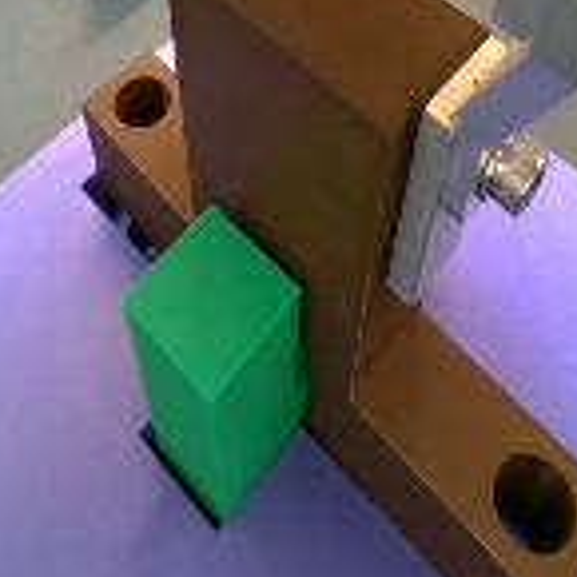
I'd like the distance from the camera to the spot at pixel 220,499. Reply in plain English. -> 6.5 in or so.
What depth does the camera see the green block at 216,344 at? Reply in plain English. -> It's 5.4 in away.
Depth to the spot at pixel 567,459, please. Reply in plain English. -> Depth: 6.6 in.
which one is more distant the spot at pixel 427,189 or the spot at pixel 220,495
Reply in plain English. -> That would be the spot at pixel 220,495.
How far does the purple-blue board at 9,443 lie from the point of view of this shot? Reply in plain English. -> Estimated at 7.3 in.
